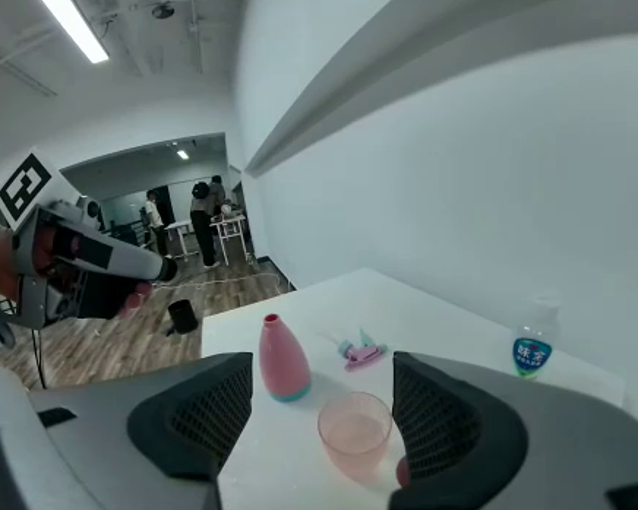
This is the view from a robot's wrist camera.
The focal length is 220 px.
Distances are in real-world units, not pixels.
Checking: how far is the point at (296,347) from the point at (338,148)?
Just about 87.9 cm.
Is the point at (353,234) out past 47 cm from the camera?
Yes.
How much is the distance from the point at (325,392) to the point at (277,442)?
The distance is about 11.7 cm.
The point at (338,148) — depth?
I'd estimate 94.0 cm.
For this image, determine the depth of the point at (277,442).
Roughly 27.4 cm from the viewpoint.
how far between the point at (473,69) and the point at (190,314)
Close to 244.6 cm.
Tell me the distance between the camera and the point at (473,69).
I'd estimate 34.0 cm.
